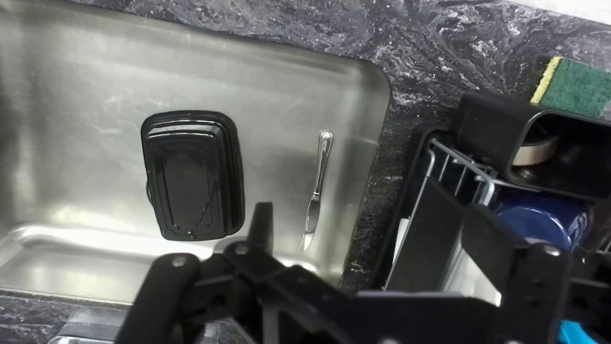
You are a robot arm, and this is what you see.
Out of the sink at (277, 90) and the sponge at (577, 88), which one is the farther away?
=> sink
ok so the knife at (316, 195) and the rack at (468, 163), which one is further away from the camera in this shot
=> knife
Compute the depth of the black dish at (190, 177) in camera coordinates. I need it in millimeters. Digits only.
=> 552
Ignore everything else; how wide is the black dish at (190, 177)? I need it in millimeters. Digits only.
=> 149
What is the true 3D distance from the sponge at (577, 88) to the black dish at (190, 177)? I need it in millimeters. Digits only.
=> 517
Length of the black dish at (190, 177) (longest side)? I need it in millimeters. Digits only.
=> 220
